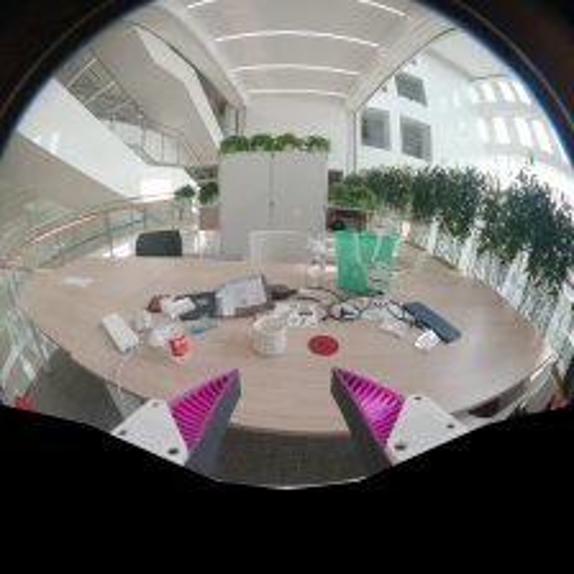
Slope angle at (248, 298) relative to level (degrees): 15°
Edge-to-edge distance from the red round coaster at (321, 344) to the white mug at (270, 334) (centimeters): 6.7 cm
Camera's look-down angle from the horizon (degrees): 24°
